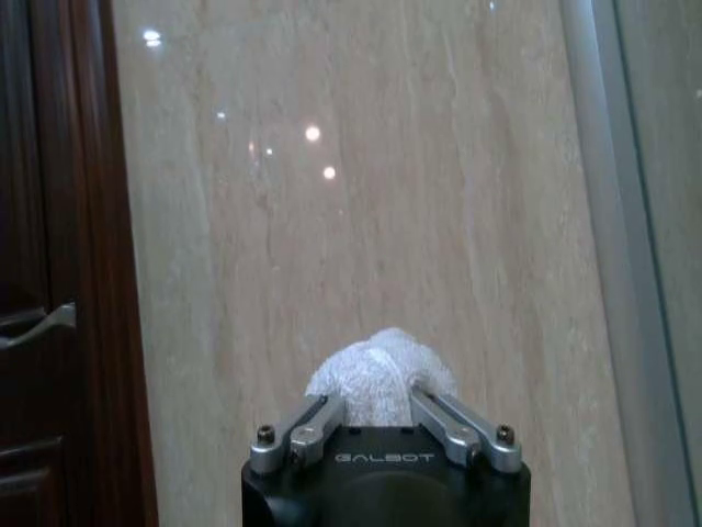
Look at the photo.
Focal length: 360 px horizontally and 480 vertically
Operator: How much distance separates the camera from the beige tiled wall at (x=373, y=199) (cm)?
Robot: 38.5 centimetres
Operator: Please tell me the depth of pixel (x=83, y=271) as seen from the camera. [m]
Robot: 0.381 metres
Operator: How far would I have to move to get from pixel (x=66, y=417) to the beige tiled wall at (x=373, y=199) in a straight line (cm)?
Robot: 47.0 centimetres
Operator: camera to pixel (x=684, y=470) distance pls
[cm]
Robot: 32.2 centimetres
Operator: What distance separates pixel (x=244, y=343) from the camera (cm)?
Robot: 38.2 centimetres
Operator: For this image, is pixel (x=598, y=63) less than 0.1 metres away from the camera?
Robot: no
